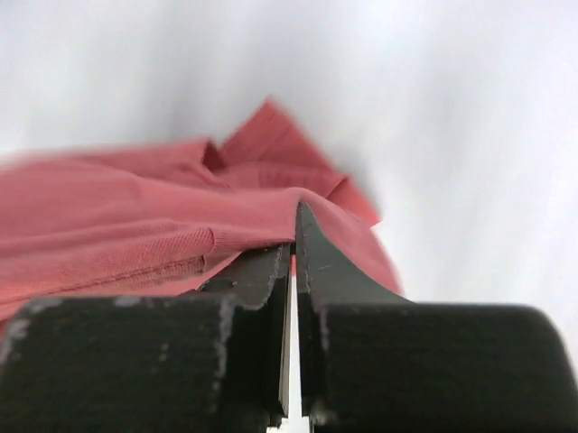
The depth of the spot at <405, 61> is 0.371 m.
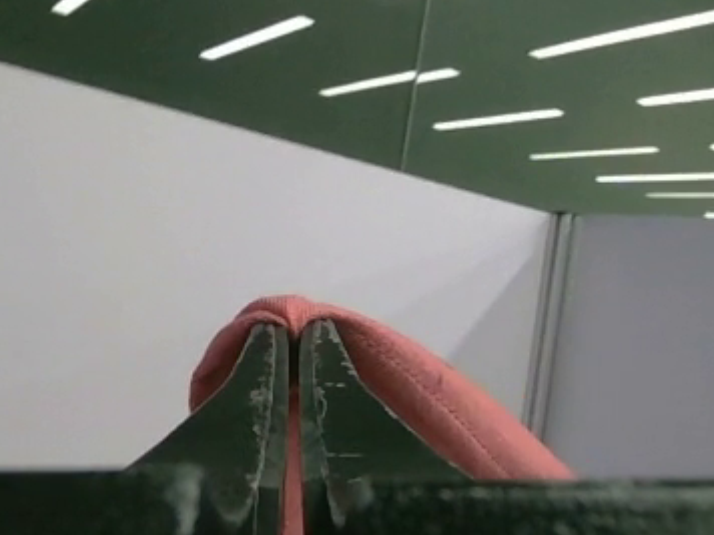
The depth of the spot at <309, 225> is 0.918 m.
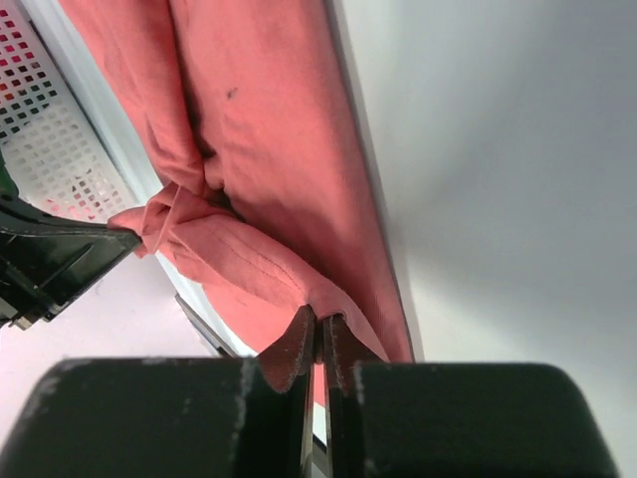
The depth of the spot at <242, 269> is 0.210 m.
